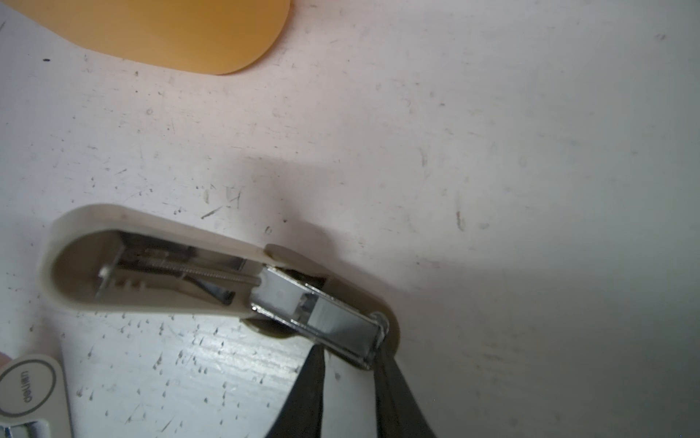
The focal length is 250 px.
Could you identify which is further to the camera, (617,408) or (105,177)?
(105,177)

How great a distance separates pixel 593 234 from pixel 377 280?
9.5 centimetres

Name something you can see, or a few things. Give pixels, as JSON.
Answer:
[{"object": "opened stapler", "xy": [151, 265]}]

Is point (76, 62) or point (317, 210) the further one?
point (76, 62)

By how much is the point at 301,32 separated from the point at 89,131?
12.8 centimetres

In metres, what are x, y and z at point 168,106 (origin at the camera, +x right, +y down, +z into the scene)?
(-0.098, -0.055, 0.132)

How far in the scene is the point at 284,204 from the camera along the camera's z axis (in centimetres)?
12.0

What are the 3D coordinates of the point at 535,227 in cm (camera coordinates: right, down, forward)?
(8.3, 0.5, 10.9)

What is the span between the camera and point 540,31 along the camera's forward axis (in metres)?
0.120

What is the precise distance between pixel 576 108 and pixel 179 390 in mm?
223

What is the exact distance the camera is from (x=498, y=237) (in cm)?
11.0

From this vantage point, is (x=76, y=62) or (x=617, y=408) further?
(x=76, y=62)

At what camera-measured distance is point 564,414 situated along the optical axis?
99mm

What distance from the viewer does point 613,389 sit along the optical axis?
9.9cm

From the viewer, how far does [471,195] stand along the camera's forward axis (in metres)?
0.113

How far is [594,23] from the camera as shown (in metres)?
0.118

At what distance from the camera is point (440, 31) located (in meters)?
0.125
